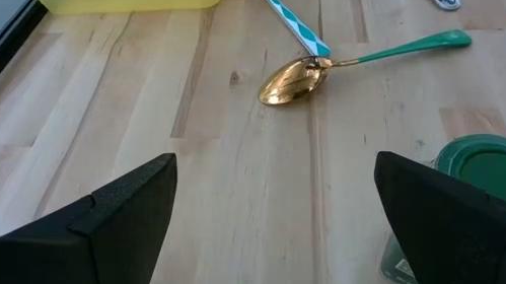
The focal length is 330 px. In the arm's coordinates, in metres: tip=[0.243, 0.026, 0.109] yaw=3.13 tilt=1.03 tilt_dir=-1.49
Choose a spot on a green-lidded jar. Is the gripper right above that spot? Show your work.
Green-lidded jar: pixel (489, 160)
Going straight down, the gripper lands at: (293, 261)
Gap right in the image ≈ 0.078 m
Gap up in the image ≈ 0.007 m
Image right, in the arm's axes = (cos(yaw), sin(yaw)) = (cos(3.13), sin(3.13)) = (-1.000, 0.012)
Image up, in the arm's axes = (-sin(yaw), cos(yaw)) = (-0.012, -1.000)
Move = gap right × image right + gap up × image up = 0.078 × (-1.000, 0.012) + 0.007 × (-0.012, -1.000) = (-0.078, -0.006) m
New position = tip + move = (0.243, 0.026) + (-0.078, -0.006) = (0.165, 0.020) m
Distance to move = √((-0.078)² + (-0.006)²) = 0.078 m
Lined up (within 0.02 m)? 0.078 ≥ 0.02, so no
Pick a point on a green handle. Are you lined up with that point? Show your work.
Green handle: pixel (452, 39)
Going straight down, the gripper lands at: (293, 261)
Gap right in the image ≈ 0.156 m
Gap up in the image ≈ 0.176 m
Image right, in the arm's axes = (cos(yaw), sin(yaw)) = (cos(3.13), sin(3.13)) = (-1.000, 0.012)
Image up, in the arm's axes = (-sin(yaw), cos(yaw)) = (-0.012, -1.000)
Move = gap right × image right + gap up × image up = 0.156 × (-1.000, 0.012) + 0.176 × (-0.012, -1.000) = (-0.158, -0.174) m
New position = tip + move = (0.243, 0.026) + (-0.158, -0.174) = (0.085, -0.148) m
Distance to move = √((-0.158)² + (-0.174)²) = 0.235 m
Lined up (within 0.02 m)? 0.235 ≥ 0.02, so no
